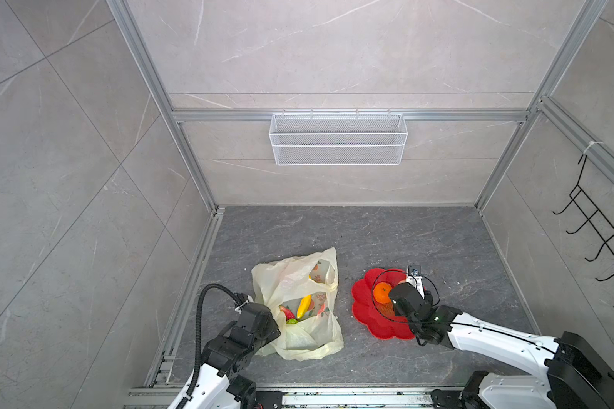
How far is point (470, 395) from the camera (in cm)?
65.6
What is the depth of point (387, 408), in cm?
76.4
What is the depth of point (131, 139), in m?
0.79
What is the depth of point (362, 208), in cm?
122.3
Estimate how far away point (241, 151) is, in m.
1.05
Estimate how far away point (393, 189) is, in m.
1.21
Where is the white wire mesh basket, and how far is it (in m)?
(293, 143), 0.952 m
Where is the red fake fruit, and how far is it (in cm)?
(289, 315), 89.2 cm
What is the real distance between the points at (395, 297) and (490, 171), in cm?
78.3
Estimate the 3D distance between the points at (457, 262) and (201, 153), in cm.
105.2
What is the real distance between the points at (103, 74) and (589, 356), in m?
1.15
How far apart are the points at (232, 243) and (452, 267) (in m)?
0.85
